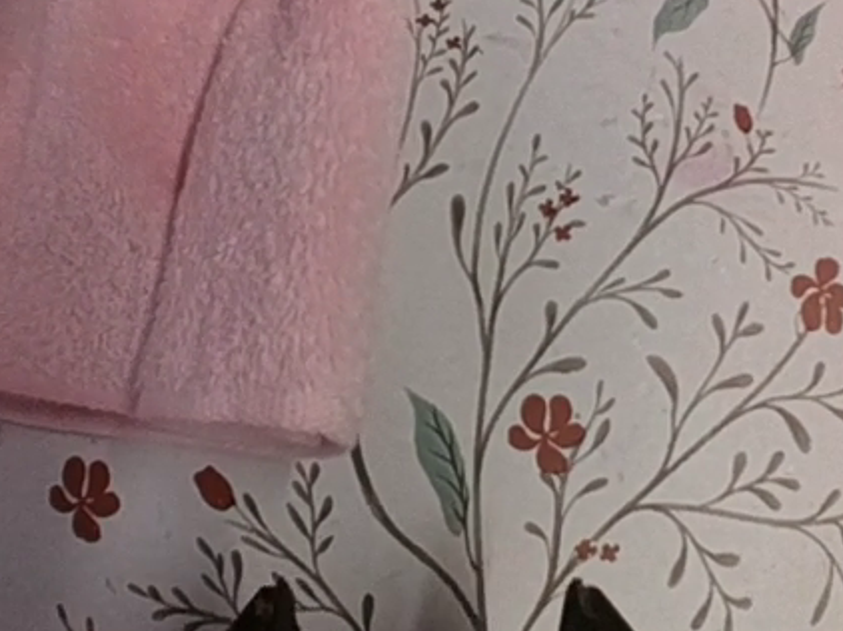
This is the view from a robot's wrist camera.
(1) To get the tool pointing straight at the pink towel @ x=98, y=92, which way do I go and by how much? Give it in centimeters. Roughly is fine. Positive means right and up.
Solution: [-8, +6]
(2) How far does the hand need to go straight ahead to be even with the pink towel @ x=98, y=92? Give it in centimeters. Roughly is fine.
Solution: 8
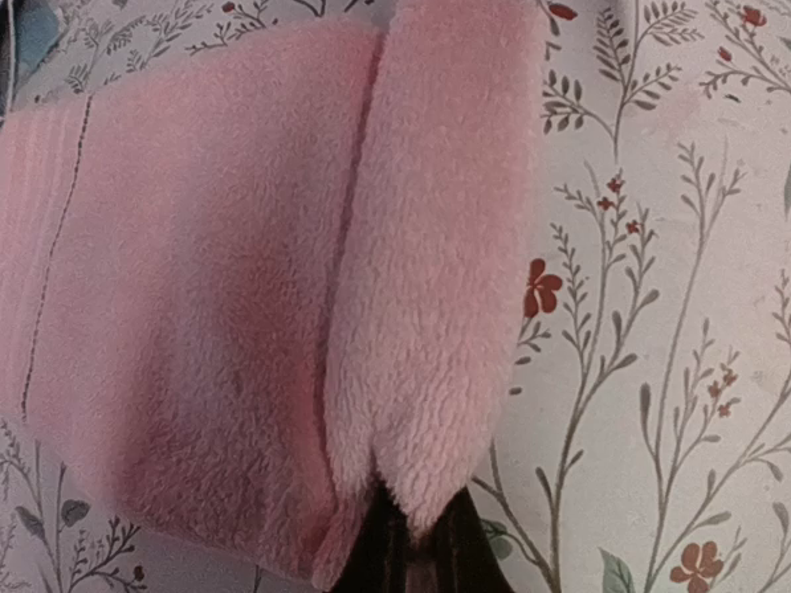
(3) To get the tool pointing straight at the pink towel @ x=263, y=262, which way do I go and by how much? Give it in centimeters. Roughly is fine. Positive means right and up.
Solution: [-4, +4]
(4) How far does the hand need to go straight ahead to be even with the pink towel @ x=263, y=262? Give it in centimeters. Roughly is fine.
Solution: 4
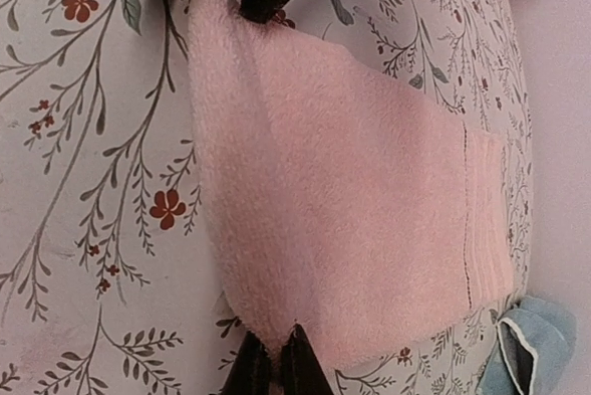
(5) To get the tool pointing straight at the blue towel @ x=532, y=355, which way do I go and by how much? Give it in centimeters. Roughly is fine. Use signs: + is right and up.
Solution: [+27, -20]
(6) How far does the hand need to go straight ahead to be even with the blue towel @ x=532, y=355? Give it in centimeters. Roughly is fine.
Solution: 7
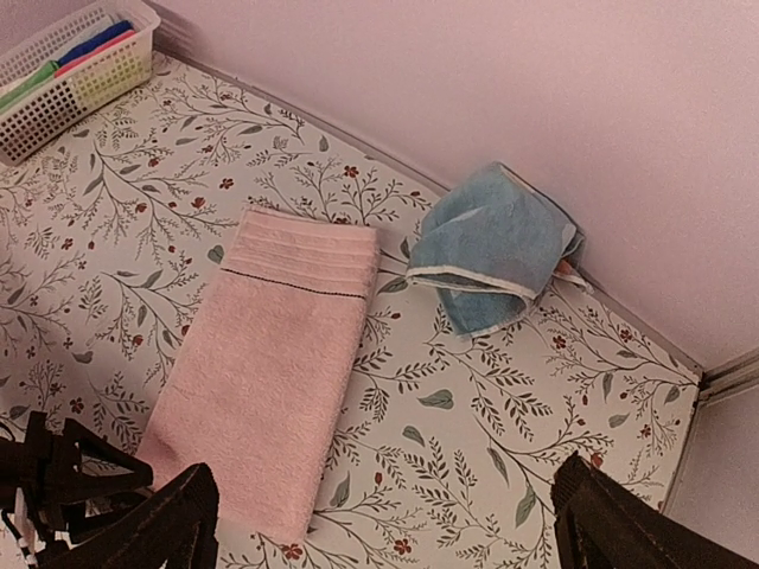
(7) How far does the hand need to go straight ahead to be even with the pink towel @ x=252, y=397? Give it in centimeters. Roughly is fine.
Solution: 19
